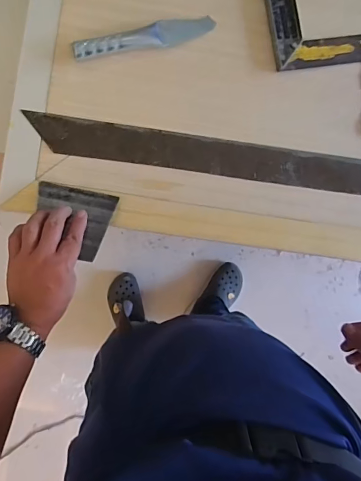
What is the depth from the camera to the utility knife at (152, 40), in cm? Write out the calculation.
Edges: (72, 47), (214, 27)
Actual span across the view ≈ 19.6 cm
Span in the image = sqrt((214 - 72)^2 + (47 - 27)^2) = 143 px
Focal length ≈ 390 px
Distance from the camera = focal length * actual span / span in the image = 390 * 19.6 / 143 = 53.5 cm
